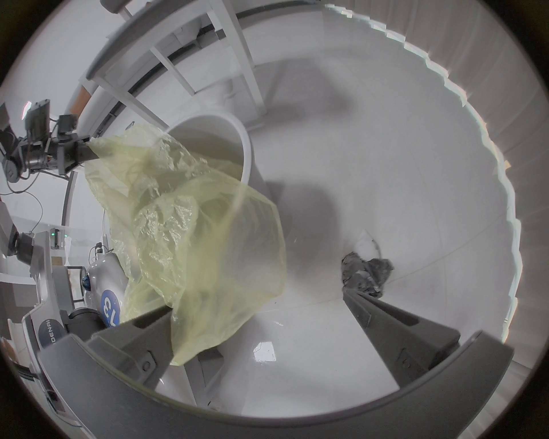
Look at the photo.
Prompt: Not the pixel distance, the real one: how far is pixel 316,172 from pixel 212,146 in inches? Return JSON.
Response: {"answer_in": 10.3}

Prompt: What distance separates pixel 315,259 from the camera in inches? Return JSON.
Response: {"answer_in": 13.7}

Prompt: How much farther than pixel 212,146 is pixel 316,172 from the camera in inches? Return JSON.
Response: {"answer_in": 4.8}

